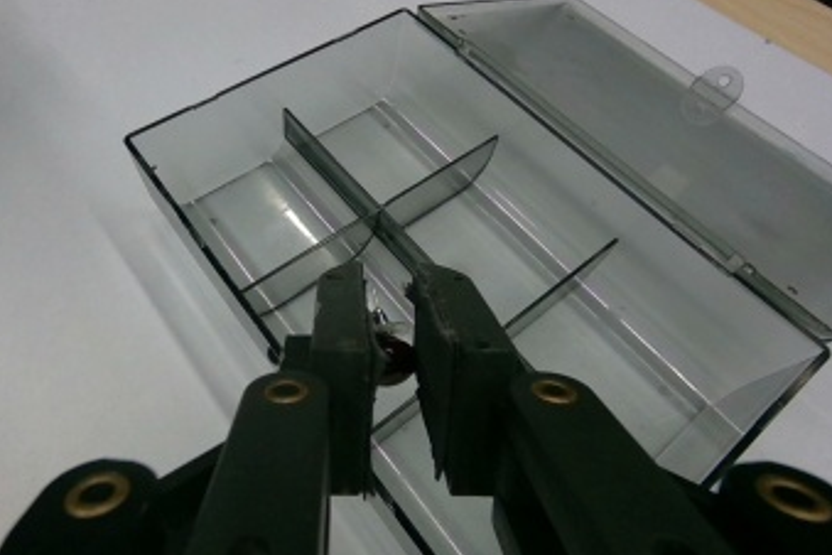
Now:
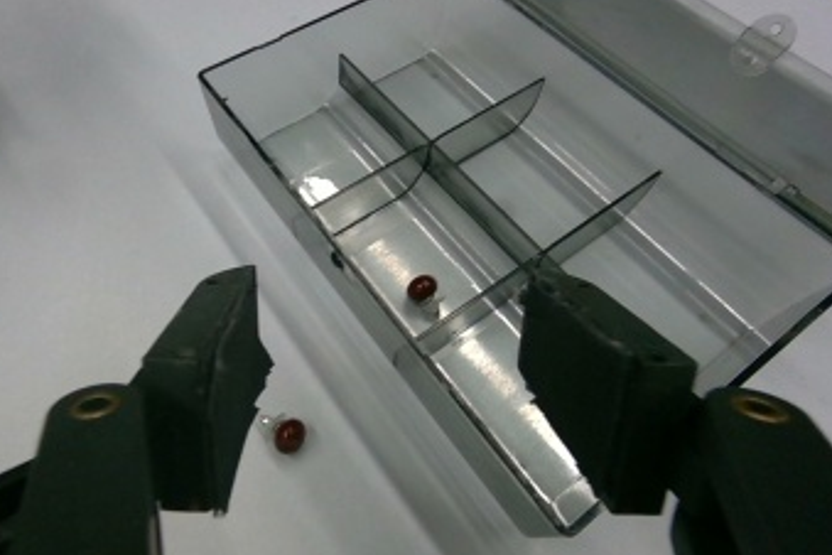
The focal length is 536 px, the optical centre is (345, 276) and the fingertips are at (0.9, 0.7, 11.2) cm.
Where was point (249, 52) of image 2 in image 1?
[180, 113]
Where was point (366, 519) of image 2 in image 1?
out of view
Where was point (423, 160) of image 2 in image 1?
[372, 224]
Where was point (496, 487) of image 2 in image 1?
out of view
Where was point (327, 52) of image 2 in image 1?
[270, 106]
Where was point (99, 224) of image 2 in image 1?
[19, 295]
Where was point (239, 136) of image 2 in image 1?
[168, 209]
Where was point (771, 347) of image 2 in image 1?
[745, 434]
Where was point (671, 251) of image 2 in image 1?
[628, 319]
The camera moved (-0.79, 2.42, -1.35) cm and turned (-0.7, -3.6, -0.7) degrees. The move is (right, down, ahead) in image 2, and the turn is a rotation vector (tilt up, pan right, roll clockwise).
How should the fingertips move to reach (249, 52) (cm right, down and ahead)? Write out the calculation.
In image 1: (180, 113)
Lens distortion: small
With the camera's turn undone = (180, 113) rotated by (0.7, 3.6, 0.7) degrees = (218, 107)
Disparity in y = 107 - 52 = 55 px
Pixels from centre = 107 - 276 = -169 px
Depth = (focal length · move down - pixels from centre · move ahead) / disparity = (536 · 2.42 - (-169) · (-1.35)) / 55 = (1297.12 - 228.15) / 55 = 1068.97 / 55 = 19.4 cm
Right of the camera = (x - centre x) · depth / focal length = (249 - 345) · 19.4 / 536 = -3.5 cm
Down from the camera = (y - centre y) · depth / focal length = (52 - 276) · 19.4 / 536 = -8.1 cm
Offset = (right, down, depth) - fingertips = (-3.5, -8.1, 19.4) - (0.9, 0.7, 11.2) = (-4.4, -8.8, 8.2) cm
Between the fingers? no
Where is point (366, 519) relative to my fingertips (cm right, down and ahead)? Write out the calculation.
In image 1: out of view, so can't triangulate
Depth ≈ 16.2 cm
Right of the camera = (x - centre x) · depth / focal length = (366 - 345) · 16.2 / 536 = 0.6 cm
Down from the camera = (y - centre y) · depth / focal length = (519 - 276) · 16.2 / 536 = 7.3 cm
Offset = (right, down, depth) - fingertips = (0.6, 7.3, 16.2) - (0.9, 0.7, 11.2) = (-0.3, 6.6, 5.0) cm
Between the fingers? no
